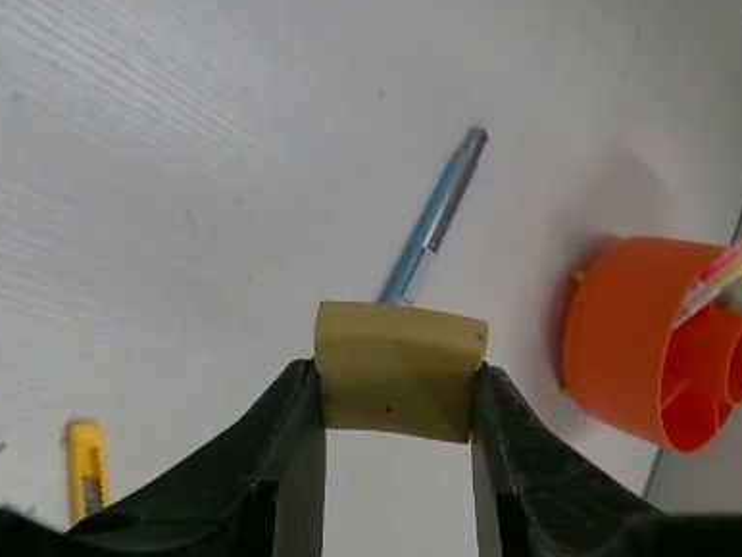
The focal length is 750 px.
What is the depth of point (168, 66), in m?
0.311
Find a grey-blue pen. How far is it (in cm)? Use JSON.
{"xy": [429, 229], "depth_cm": 43.0}
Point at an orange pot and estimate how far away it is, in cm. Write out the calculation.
Location: (660, 383)
Opposite edges: (645, 439), (685, 243)
Span in the image = √((685 − 645)² + (439 − 243)²) = 200 px
True span ≈ 13.5 cm
Distance from the camera = focal length × true span ÷ span in the image = 750 × 13.5 ÷ 200 = 50.6 cm
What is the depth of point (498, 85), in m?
0.454
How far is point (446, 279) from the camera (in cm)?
45.7
